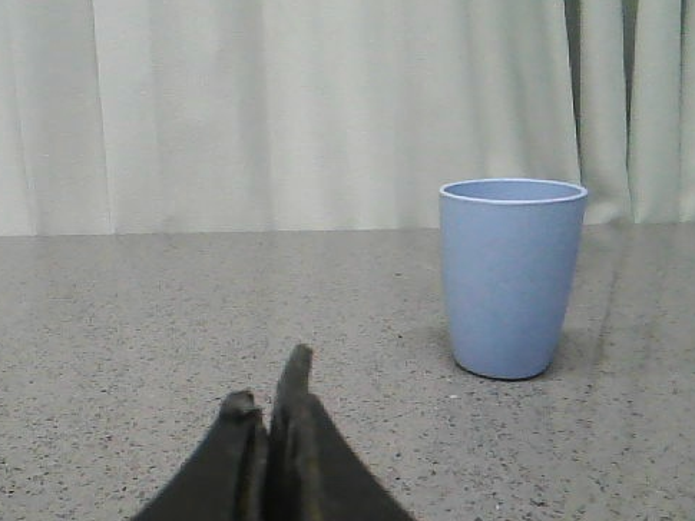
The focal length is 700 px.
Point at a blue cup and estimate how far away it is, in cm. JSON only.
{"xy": [510, 275], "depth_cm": 37.4}
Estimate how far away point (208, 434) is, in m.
0.10
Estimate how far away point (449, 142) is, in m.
0.77
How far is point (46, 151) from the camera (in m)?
0.78
